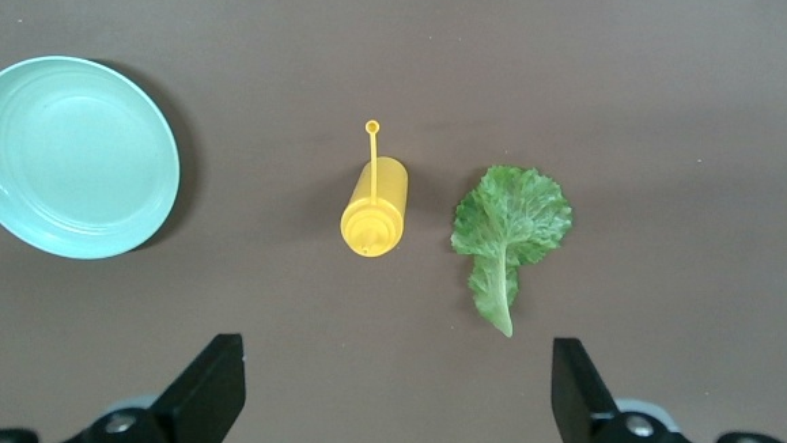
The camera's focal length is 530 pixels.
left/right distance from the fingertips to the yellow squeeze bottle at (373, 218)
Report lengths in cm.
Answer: It comes to 3.5 centimetres left.
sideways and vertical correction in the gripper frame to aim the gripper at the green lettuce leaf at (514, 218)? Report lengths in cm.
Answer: Shift 9.1 centimetres right and 4.3 centimetres down.
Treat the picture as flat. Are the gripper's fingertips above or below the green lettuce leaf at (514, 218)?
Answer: The gripper's fingertips appear below the green lettuce leaf at (514, 218) in the picture.
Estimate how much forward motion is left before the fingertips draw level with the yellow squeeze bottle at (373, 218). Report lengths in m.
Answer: 0.224 metres forward.
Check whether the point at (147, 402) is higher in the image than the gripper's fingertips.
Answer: No.
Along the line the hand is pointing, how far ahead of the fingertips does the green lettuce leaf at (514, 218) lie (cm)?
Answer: Approximately 36.4 centimetres.
